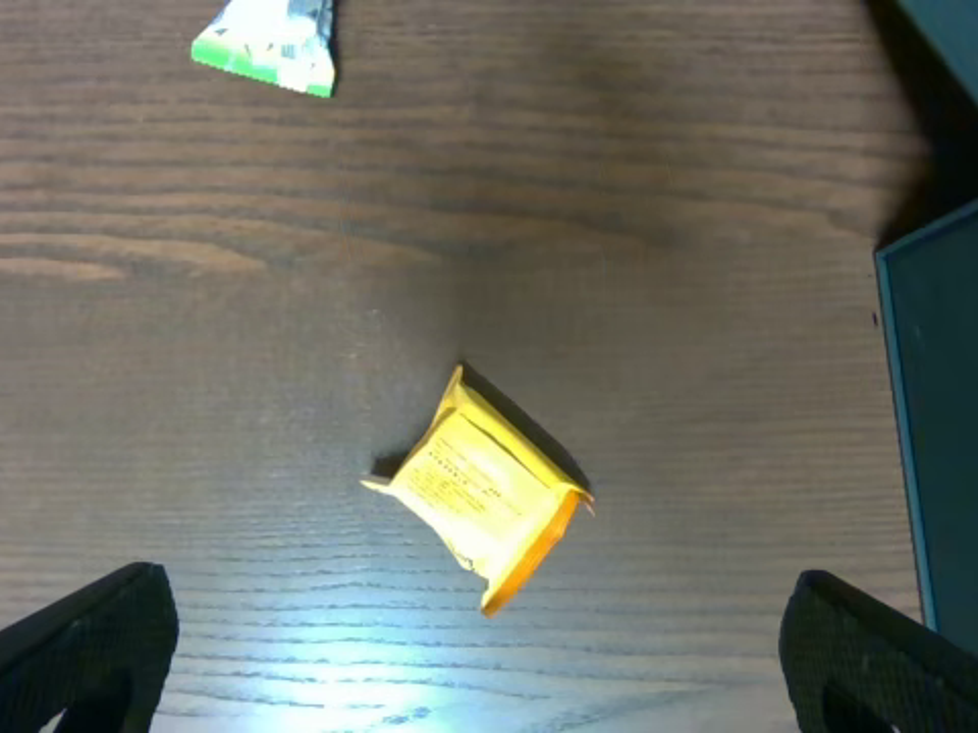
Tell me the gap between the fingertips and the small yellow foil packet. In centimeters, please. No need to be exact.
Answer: The gap is 15 cm.
